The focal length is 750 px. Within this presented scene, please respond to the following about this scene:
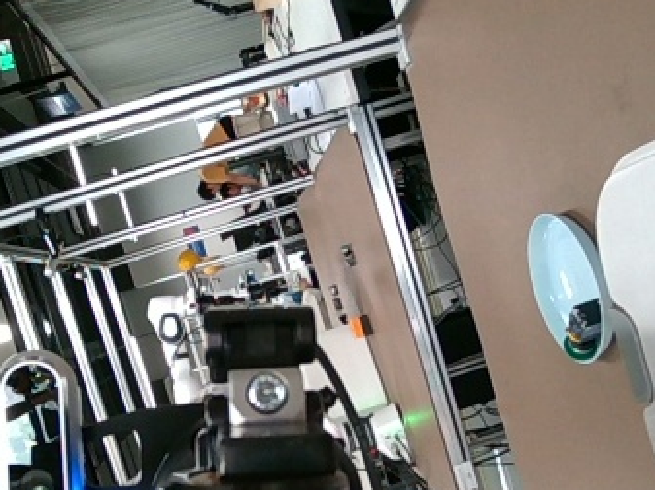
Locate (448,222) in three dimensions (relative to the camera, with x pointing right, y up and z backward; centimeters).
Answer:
(22.2, 3.9, -141.3)

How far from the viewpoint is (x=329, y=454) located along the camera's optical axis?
14.0 centimetres

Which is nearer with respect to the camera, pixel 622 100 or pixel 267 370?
pixel 267 370

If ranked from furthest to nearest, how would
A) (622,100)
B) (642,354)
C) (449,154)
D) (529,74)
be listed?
(449,154) → (529,74) → (622,100) → (642,354)

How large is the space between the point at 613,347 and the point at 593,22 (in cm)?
35.7

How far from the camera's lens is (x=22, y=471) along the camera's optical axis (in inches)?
11.39

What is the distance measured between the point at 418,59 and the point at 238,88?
1.107ft

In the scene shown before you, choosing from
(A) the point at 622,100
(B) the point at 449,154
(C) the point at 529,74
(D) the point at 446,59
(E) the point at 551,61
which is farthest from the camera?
(B) the point at 449,154

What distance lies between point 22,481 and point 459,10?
3.093ft

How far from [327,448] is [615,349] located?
0.791m

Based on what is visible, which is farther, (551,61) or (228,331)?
(551,61)

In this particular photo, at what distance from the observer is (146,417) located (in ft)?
1.066

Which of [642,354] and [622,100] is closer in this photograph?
[642,354]

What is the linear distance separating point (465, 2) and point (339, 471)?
993 mm

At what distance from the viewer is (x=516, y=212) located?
1062 millimetres

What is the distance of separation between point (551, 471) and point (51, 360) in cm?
106.6

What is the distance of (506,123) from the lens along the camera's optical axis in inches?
39.89

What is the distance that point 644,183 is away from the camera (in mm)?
407

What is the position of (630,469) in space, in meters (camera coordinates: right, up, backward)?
(0.369, -0.273, -0.897)

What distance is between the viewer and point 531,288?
1.074 metres

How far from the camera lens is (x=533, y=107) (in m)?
0.918

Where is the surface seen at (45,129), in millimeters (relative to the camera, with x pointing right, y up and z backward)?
(-512, 208, -1380)

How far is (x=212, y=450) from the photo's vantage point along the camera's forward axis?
147mm
